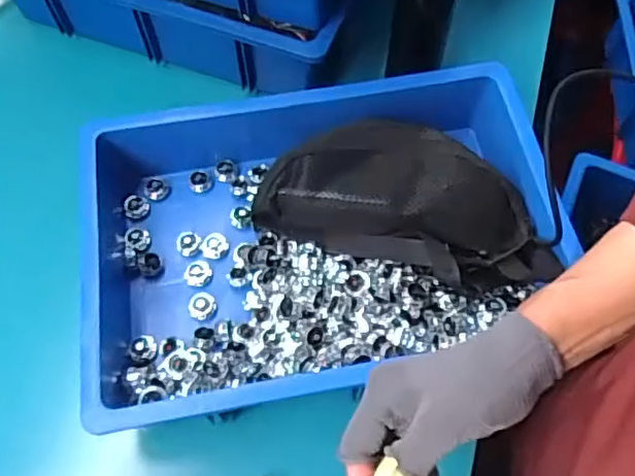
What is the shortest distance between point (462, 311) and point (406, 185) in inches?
5.11

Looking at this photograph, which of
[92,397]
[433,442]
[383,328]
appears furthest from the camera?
[383,328]

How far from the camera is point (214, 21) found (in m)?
0.637

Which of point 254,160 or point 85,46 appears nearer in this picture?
point 254,160

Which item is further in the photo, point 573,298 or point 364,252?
point 364,252

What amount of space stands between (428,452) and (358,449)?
0.048 meters

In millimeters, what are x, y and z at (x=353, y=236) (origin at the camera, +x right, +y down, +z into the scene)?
(35, -2, 601)

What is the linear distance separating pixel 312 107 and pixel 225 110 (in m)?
0.090

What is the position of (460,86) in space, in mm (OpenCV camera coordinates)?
(147, -157, 632)

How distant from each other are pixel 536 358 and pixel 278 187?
0.310 meters

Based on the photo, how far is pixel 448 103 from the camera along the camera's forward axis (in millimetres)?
630

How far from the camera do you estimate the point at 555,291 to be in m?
0.390

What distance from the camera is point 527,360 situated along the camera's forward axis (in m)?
0.376

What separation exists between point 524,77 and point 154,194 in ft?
1.675

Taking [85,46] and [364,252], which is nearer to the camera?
[364,252]

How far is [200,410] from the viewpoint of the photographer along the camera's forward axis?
0.488m

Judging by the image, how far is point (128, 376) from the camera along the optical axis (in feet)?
1.806

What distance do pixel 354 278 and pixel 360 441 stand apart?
0.716 feet

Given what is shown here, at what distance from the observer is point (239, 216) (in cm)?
64.2

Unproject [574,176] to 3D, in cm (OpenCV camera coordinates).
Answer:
(36.4, -8.7, 86.9)

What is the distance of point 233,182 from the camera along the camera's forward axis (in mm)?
664

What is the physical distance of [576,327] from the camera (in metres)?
0.384

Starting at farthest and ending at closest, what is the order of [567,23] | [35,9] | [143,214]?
[567,23] > [35,9] > [143,214]
